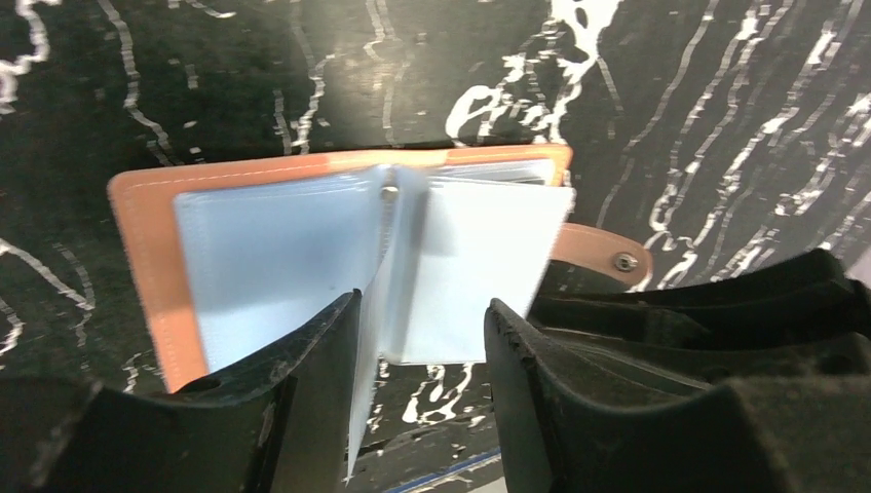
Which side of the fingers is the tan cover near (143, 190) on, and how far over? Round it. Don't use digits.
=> left: seven centimetres
